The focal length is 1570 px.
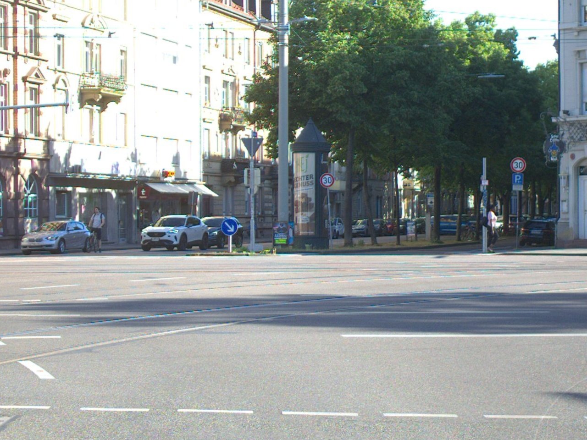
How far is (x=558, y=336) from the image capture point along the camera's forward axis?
17150 millimetres

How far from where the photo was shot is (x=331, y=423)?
10.6 meters

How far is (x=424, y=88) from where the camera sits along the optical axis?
68.9 m

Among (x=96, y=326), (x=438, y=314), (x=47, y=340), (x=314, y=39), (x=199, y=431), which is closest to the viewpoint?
(x=199, y=431)

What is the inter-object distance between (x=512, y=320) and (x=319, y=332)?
3.04 m

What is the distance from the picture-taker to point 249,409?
11.1 m

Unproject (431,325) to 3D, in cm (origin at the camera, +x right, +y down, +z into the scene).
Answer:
(163, 124, 1854)

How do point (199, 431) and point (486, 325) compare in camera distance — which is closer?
point (199, 431)

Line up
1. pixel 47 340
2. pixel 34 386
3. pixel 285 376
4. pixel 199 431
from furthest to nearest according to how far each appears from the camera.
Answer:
pixel 47 340 > pixel 285 376 > pixel 34 386 > pixel 199 431

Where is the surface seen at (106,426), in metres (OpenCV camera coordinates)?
(-1.22, 1.34, 10.24)

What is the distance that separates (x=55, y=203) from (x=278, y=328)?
59.6m

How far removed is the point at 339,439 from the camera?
9.87m

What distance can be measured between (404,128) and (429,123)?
1540 millimetres

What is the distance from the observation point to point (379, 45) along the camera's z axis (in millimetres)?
69793

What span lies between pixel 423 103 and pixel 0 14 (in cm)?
1949

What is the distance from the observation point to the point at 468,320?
63.4ft

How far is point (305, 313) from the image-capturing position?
66.2 ft

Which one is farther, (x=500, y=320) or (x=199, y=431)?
(x=500, y=320)

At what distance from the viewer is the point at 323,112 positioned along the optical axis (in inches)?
2801

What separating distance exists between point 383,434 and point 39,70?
216 ft

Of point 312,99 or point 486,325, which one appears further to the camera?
point 312,99

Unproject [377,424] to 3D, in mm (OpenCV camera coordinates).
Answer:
(565, 1367, 10561)

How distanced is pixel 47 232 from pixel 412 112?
16.5m
